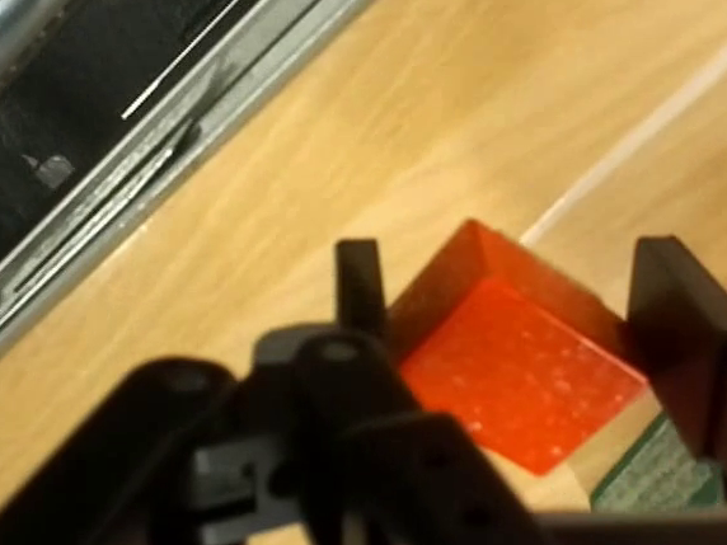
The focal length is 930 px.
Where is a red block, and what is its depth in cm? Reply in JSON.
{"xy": [503, 333], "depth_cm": 15.1}
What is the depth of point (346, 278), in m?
0.149
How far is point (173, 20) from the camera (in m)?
1.101
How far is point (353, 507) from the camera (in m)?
0.101
